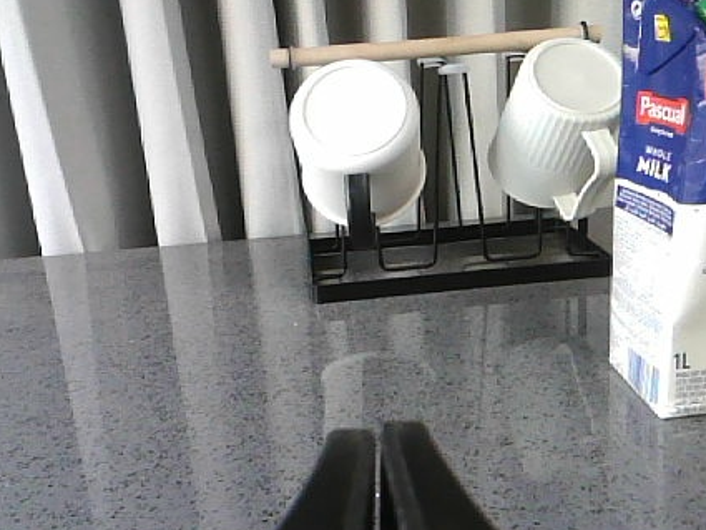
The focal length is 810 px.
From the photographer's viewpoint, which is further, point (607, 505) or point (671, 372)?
point (671, 372)

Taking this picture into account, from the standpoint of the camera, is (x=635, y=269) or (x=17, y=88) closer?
(x=635, y=269)

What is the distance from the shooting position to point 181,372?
19.20 inches

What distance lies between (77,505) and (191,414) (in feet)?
0.276

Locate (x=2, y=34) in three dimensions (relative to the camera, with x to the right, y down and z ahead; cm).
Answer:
(-29.3, -19.4, 70.8)

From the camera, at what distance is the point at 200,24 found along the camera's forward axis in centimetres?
73.6

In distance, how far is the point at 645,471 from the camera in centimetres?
34.7

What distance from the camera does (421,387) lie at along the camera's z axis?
1.446 ft

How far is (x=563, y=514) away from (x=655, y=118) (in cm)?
18.9

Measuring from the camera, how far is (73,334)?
56.7cm

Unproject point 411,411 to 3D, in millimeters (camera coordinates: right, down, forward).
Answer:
(30, 75, 417)

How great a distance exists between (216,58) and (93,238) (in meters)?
0.199

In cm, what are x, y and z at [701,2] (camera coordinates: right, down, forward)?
(15.3, -11.5, 35.4)

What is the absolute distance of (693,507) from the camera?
0.321 meters

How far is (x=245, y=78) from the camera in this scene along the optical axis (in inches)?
28.65

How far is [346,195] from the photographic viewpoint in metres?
0.542

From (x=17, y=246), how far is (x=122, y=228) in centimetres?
10.1

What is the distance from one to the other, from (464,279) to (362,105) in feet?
0.480

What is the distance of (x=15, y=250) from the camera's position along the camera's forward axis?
793mm

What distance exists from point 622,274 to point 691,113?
0.103 meters

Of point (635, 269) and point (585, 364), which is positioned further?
point (585, 364)

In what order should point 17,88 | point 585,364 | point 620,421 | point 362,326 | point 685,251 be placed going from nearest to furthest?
1. point 685,251
2. point 620,421
3. point 585,364
4. point 362,326
5. point 17,88

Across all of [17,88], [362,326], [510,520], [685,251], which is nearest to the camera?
[510,520]
